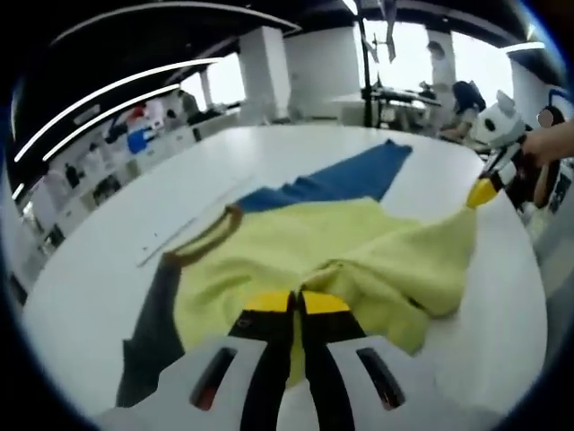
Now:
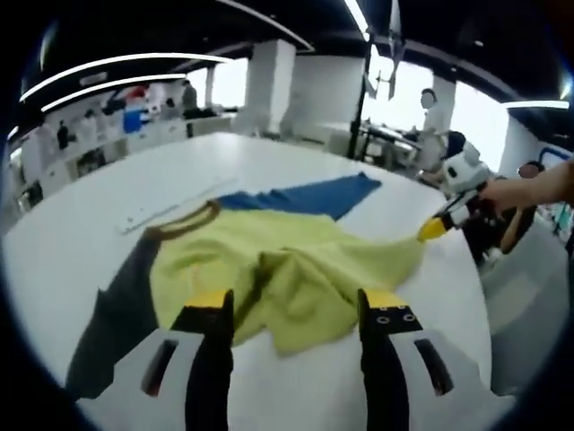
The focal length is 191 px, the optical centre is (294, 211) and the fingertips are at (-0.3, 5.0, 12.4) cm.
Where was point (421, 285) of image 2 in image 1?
[483, 263]
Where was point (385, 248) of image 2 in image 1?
[443, 226]
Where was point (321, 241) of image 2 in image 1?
[372, 237]
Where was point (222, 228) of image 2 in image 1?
[249, 238]
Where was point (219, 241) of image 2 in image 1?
[247, 257]
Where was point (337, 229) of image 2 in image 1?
[383, 211]
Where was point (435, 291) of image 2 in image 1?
[496, 267]
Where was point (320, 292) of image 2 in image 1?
[388, 307]
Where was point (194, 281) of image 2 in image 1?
[225, 314]
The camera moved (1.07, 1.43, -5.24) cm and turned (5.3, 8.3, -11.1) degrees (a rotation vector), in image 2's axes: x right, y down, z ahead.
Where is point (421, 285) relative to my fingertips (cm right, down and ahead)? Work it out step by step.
In image 1: (483, 263)
Lens distortion: too large to triangulate
Depth: about 21.2 cm
Right of the camera: about 18.1 cm
Down from the camera: about 10.4 cm
Offset = (right, down, depth) - fingertips = (18.1, 10.4, 21.2) - (-0.3, 5.0, 12.4) = (18.4, 5.4, 8.8) cm
If I closed now, would that point be between the fingertips? no
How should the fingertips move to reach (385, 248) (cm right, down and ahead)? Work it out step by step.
In image 1: (443, 226)
Lens distortion: too large to triangulate
Depth: about 24.3 cm
Right of the camera: about 12.7 cm
Down from the camera: about 5.1 cm
Offset = (right, down, depth) - fingertips = (12.7, 5.1, 24.3) - (-0.3, 5.0, 12.4) = (13.0, 0.1, 11.9) cm
If I closed now, would that point be between the fingertips? no
